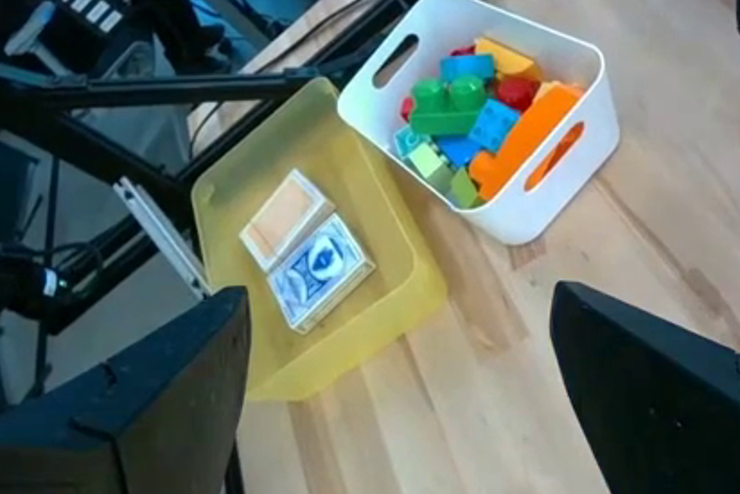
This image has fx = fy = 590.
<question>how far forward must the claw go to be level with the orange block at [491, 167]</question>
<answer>30.8 cm.</answer>
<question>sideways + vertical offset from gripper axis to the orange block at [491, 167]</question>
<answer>8.3 cm right and 5.8 cm down.</answer>
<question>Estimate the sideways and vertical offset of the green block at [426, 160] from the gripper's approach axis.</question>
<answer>4.4 cm right and 6.9 cm down.</answer>
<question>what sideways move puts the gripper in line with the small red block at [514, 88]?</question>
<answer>10.9 cm right.</answer>
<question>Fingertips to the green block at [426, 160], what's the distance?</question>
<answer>37.3 cm.</answer>
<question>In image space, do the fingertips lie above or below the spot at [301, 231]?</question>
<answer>Below.</answer>
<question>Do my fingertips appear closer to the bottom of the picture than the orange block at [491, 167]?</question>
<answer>Yes.</answer>
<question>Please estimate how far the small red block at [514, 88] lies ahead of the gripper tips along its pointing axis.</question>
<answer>36.0 cm.</answer>
